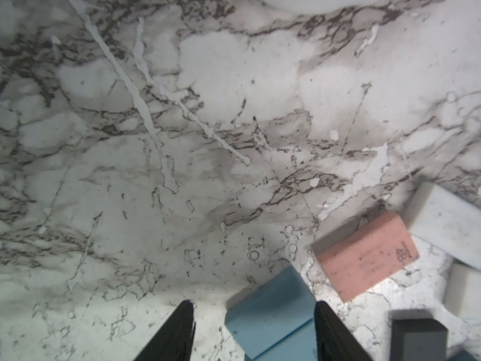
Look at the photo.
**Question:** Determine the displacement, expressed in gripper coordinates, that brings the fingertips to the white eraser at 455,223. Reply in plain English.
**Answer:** The gripper should go 9.6 centimeters right, 2.9 centimeters up and 2.1 centimeters forward.

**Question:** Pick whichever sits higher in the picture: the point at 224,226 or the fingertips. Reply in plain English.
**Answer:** In the picture, the point at 224,226 appears higher than the fingertips.

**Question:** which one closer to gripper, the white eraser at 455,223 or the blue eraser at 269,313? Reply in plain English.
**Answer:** The nearer one: the blue eraser.

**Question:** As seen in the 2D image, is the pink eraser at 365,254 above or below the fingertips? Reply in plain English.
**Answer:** In the 2D image, the pink eraser at 365,254 is above the fingertips.

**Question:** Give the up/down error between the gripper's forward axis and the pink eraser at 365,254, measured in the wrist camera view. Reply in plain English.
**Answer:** The pink eraser at 365,254 is 1.6 centimeters up.

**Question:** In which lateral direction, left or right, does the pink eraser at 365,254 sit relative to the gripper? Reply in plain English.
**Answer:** Pretty sure it's right.

